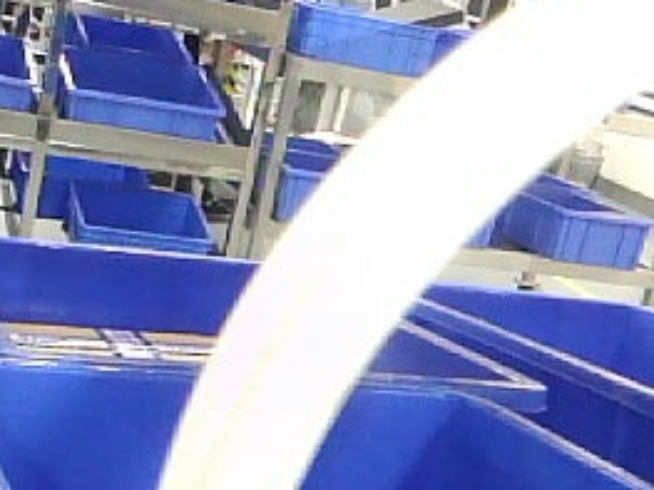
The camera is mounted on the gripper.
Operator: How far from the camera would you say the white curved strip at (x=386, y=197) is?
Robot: roughly 9.9 cm
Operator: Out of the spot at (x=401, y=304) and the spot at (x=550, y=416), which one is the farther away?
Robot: the spot at (x=550, y=416)
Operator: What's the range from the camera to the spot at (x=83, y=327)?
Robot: roughly 105.5 cm
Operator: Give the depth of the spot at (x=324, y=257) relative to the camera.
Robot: roughly 9.9 cm
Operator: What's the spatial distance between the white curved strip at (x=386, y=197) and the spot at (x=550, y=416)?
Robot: roughly 83.3 cm
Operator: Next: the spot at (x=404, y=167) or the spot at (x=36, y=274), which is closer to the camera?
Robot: the spot at (x=404, y=167)
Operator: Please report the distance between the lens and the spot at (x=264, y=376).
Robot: roughly 9.9 cm
